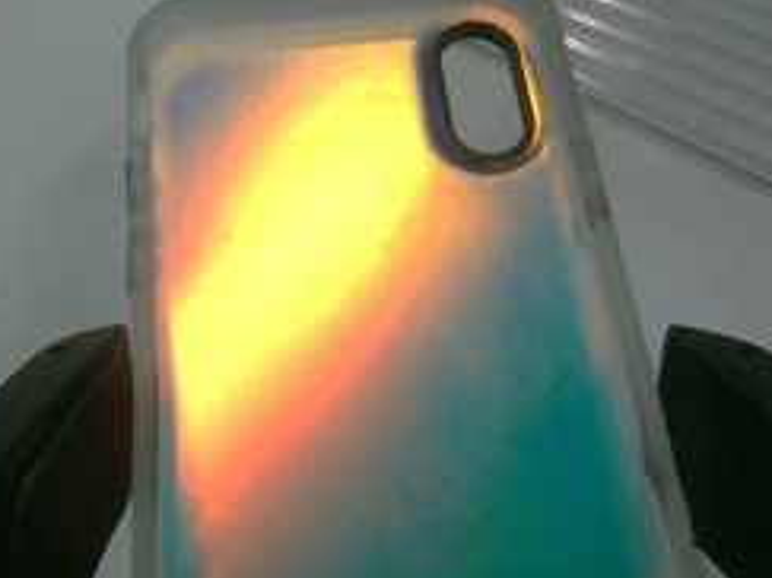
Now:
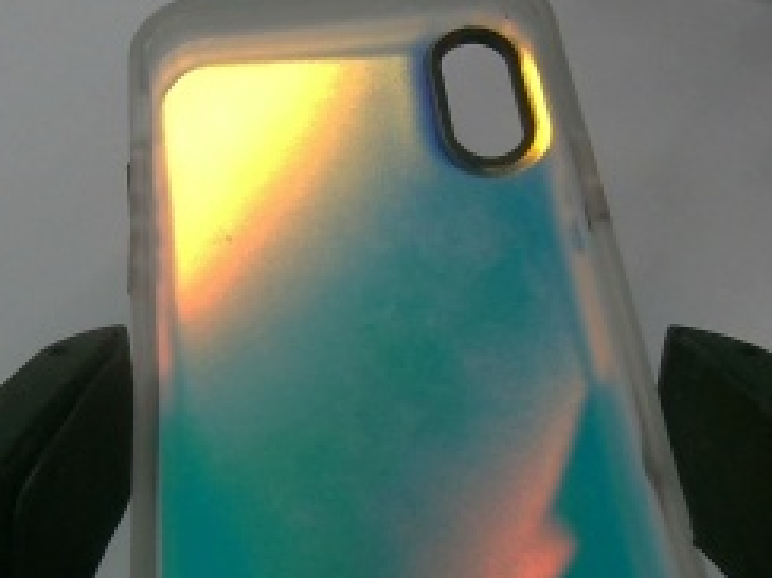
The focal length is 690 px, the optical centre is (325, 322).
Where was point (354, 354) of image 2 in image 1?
moved
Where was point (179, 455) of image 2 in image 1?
moved
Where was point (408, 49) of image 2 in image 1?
moved
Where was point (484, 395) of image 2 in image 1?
moved
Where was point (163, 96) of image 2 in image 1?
moved
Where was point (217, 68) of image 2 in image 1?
moved
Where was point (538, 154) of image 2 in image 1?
moved
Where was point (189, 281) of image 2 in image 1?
moved
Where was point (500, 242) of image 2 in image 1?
moved
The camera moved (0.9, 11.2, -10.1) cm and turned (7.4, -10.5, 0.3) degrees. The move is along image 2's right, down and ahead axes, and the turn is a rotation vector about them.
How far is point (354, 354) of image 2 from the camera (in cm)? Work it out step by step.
Same point in image 1: it moved, so can't triangulate
Estimated depth ≈ 8.8 cm
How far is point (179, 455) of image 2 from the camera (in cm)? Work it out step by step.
Same point in image 1: it moved, so can't triangulate
Estimated depth ≈ 8.3 cm
